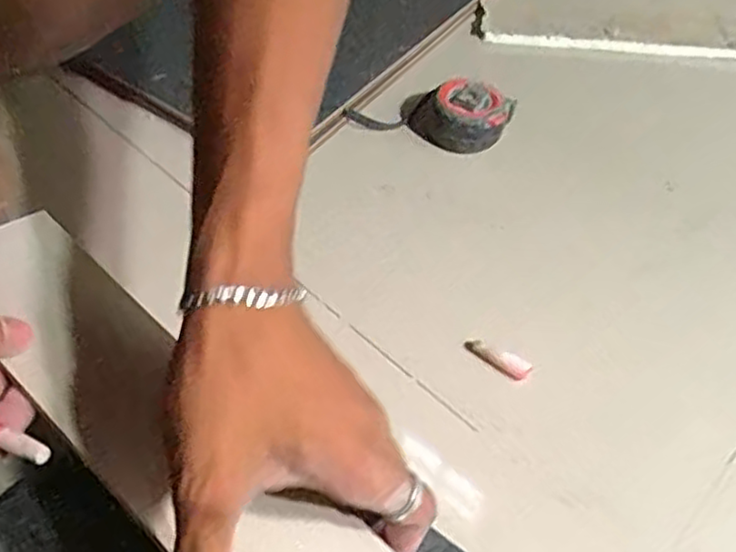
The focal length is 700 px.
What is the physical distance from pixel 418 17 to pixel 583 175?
0.237 metres

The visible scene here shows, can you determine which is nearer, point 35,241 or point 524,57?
point 35,241

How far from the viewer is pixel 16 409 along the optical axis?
0.335m

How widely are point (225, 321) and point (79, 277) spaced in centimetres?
15.8

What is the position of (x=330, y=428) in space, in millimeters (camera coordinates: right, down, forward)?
(-15, 60, 274)

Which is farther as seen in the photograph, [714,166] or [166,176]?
[714,166]

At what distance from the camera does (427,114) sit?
21.99 inches

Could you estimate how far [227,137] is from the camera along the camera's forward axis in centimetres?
28.3

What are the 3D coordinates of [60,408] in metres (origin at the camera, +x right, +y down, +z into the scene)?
(-0.144, 0.062, 0.328)

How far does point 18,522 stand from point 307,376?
179 millimetres

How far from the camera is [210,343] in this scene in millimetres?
261

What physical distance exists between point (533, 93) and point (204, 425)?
52.6 centimetres

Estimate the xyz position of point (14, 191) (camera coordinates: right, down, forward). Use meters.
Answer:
(-0.244, -0.059, 0.484)

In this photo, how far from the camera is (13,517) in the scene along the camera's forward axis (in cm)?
34.3

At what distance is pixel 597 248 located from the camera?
65.2 cm

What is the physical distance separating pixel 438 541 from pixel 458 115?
12.43 inches

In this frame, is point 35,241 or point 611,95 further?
point 611,95

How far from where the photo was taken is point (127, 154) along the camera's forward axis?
536 mm

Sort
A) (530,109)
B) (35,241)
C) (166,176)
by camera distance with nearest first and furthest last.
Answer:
(35,241), (166,176), (530,109)

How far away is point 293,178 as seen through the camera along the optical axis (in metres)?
0.288

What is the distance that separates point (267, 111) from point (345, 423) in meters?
0.130

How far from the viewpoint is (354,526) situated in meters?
0.329

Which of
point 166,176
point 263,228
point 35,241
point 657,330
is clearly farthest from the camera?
point 657,330
